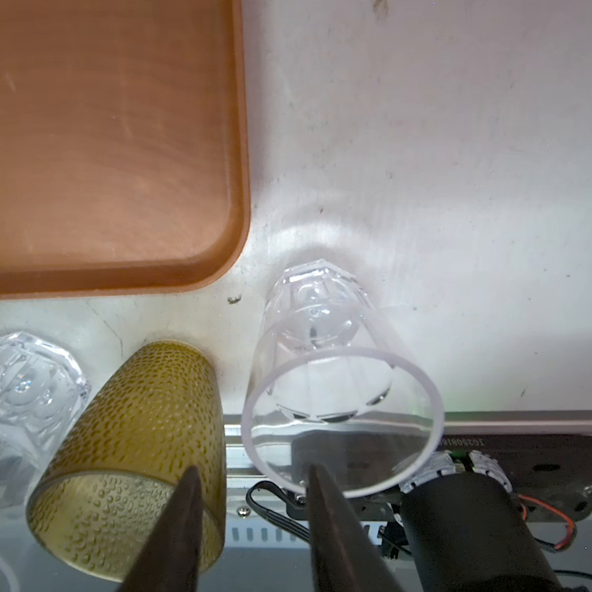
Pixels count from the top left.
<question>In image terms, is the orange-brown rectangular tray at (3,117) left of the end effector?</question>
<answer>yes</answer>
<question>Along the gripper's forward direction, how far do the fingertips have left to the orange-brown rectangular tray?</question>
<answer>9 centimeters</answer>
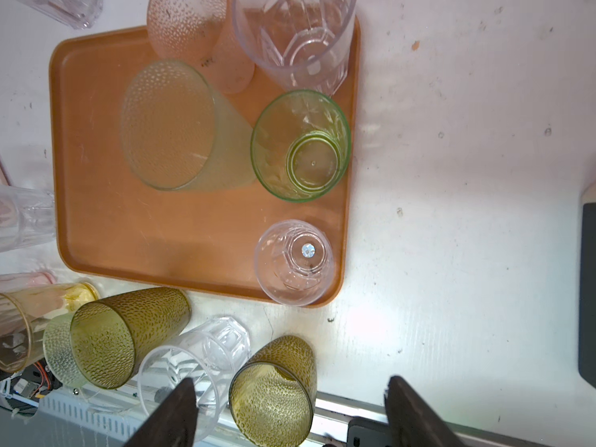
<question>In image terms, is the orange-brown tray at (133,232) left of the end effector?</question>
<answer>yes</answer>
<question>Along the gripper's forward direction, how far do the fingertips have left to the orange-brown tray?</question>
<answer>24 centimeters</answer>
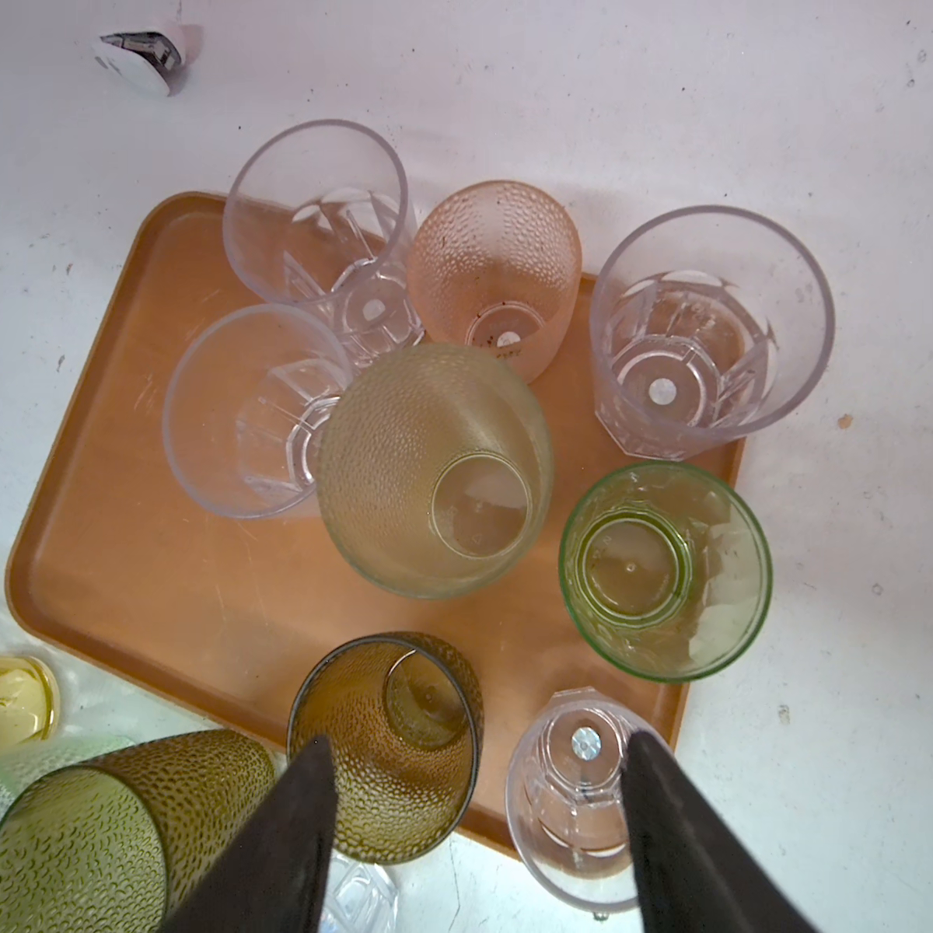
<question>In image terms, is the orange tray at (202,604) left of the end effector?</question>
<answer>yes</answer>
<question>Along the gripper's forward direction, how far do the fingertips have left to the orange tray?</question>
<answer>17 centimeters</answer>
